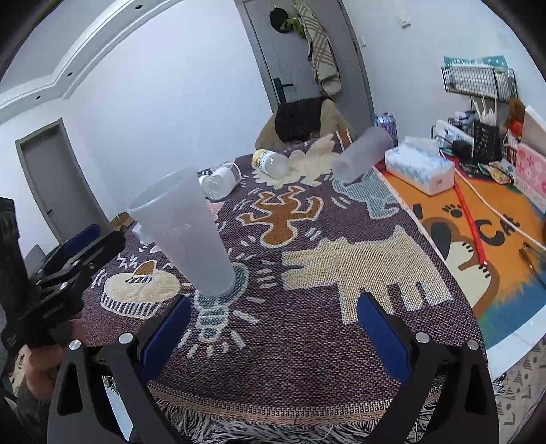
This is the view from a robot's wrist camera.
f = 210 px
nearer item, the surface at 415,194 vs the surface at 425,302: surface at 425,302
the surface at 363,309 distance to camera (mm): 102
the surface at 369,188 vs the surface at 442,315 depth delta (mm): 220
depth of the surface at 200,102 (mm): 1551
